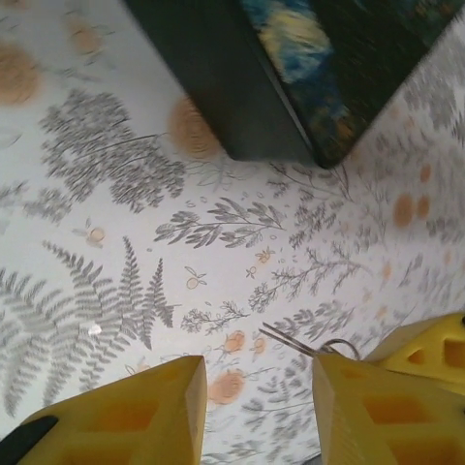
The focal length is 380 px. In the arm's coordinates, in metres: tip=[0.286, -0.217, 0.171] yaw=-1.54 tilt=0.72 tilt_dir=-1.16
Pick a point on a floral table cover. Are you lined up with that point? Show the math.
Floral table cover: at (110, 249)
Going straight down, the gripper lands at: (84, 251)
Offset right in the image ≈ 0.014 m
Offset up in the image ≈ 0.000 m
Image right, in the arm's axes = (cos(yaw), sin(yaw)) = (cos(-1.54), sin(-1.54)) = (0.031, -1.000)
Image up, in the arm's axes = (-sin(yaw), cos(yaw)) = (1.000, 0.031)
Move = offset right × image right + offset up × image up = 0.014 × (0.031, -1.000) + 0.000 × (1.000, 0.031) = (0.000, -0.014) m
Target = tip + move = (0.286, -0.217) + (0.000, -0.014) = (0.286, -0.231) m
Length of the move = √(0.000² + (-0.014)²) = 0.014 m
Lined up (within 0.02 m)? 0.014 < 0.02, so yes
